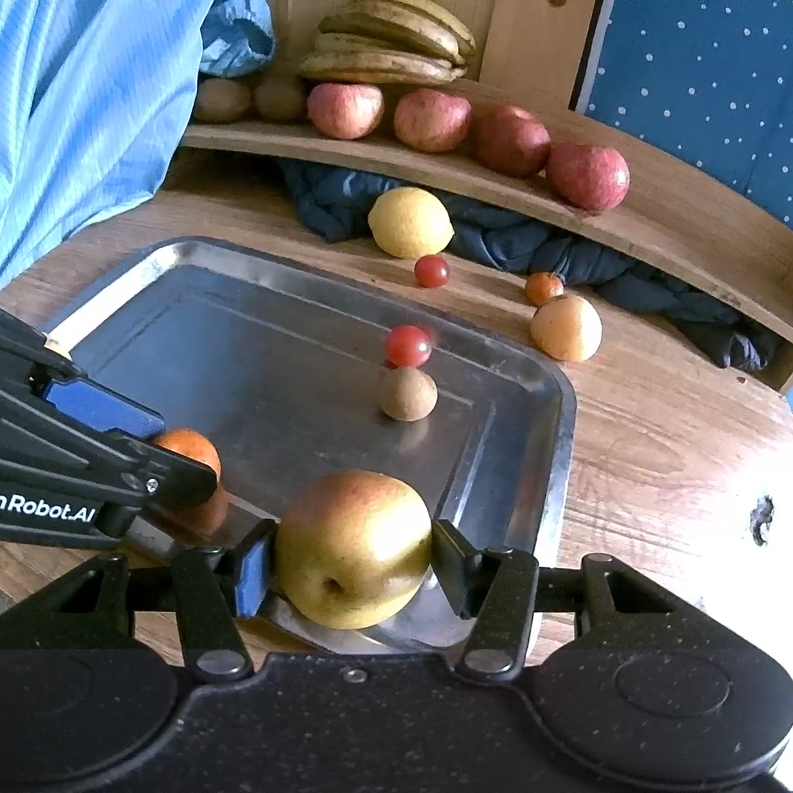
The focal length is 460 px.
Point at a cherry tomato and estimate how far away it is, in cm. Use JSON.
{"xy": [409, 345], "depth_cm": 24.6}
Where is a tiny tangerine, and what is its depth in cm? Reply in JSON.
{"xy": [192, 441], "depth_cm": 18.0}
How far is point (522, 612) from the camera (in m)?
0.069
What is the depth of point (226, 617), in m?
0.068
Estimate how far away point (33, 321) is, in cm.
25.5
